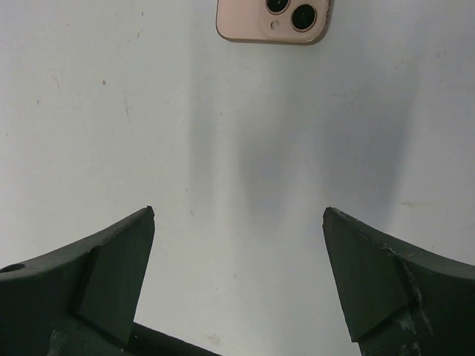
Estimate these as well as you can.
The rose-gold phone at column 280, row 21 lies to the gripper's right.
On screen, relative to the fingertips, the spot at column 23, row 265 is lower.
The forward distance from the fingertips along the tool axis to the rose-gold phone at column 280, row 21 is 106 mm.
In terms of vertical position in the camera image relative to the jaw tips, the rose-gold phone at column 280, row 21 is further up.
